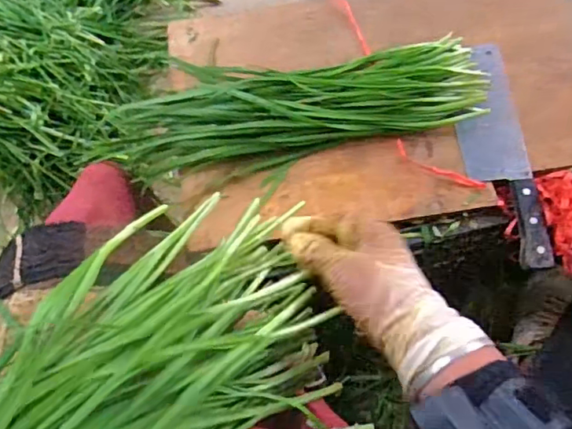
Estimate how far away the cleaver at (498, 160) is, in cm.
59.9
